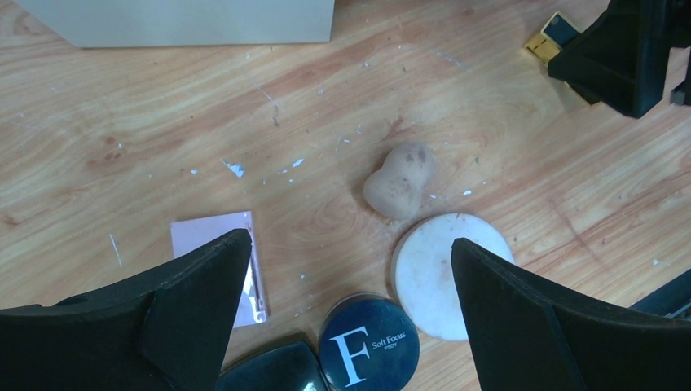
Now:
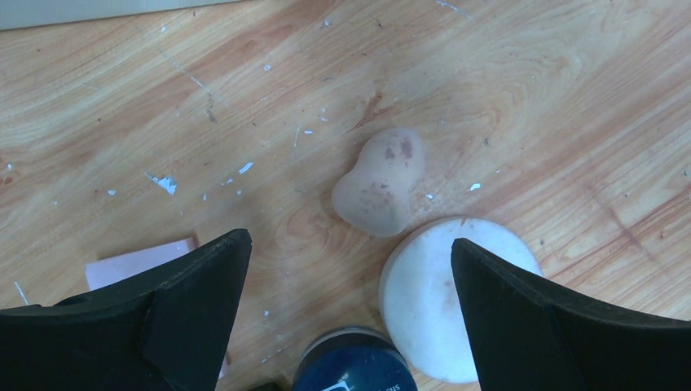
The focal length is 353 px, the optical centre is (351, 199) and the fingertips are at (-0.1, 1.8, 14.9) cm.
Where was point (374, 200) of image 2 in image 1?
[397, 188]
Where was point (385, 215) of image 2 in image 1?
[405, 200]
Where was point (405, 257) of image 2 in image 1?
[413, 240]
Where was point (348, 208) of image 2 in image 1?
[378, 194]
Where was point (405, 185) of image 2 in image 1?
[419, 181]
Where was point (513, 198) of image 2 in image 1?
[495, 203]
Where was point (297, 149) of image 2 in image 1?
[337, 153]
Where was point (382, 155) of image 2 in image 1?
[404, 158]
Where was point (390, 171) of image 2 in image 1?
[410, 170]
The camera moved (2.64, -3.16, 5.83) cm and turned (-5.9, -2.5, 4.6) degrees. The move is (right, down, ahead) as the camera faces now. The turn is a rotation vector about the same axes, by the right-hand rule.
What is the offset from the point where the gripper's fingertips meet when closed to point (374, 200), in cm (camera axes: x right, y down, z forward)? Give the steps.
Same point in image 1: (397, 188)
Lens distortion: small
Without the rotation = (397, 188) rotated by (5.9, 2.5, -4.6) degrees = (411, 147)
Disparity in y = 147 - 200 = -53 px
Pixels from centre = 147 - 199 = -52 px
Depth = (focal length * move down - pixels from centre * move ahead) / disparity = (353 * (-3.16) - (-52) * 5.83) / (-53) = (-1115.48 - (-303.16)) / (-53) = -812.32 / (-53) = 15.3 cm
Right of the camera = (x - centre x) * depth / focal length = (374 - 351) * 15.3 / 353 = 1.0 cm
Down from the camera = (y - centre y) * depth / focal length = (200 - 199) * 15.3 / 353 = 0.0 cm
From the fingertips = (right, down, depth) - fingertips = (1.0, 0.0, 15.3) - (-0.1, 1.8, 14.9) = (1.1, -1.8, 0.4) cm
Would the fingertips close on that exact spot? no
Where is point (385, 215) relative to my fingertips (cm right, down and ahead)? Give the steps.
Same point in image 1: (405, 200)
Lens distortion: small
Without the rotation = (405, 200) rotated by (5.9, 2.5, -4.6) degrees = (420, 158)
Disparity in y = 158 - 215 = -57 px
Pixels from centre = 158 - 199 = -41 px
Depth = (focal length * move down - pixels from centre * move ahead) / disparity = (353 * (-3.16) - (-41) * 5.83) / (-57) = (-1115.48 - (-239.03)) / (-57) = -876.45 / (-57) = 15.4 cm
Right of the camera = (x - centre x) * depth / focal length = (385 - 351) * 15.4 / 353 = 1.5 cm
Down from the camera = (y - centre y) * depth / focal length = (215 - 199) * 15.4 / 353 = 0.7 cm
From the fingertips = (right, down, depth) - fingertips = (1.5, 0.7, 15.4) - (-0.1, 1.8, 14.9) = (1.6, -1.1, 0.5) cm
Would the fingertips close on that exact spot? maybe
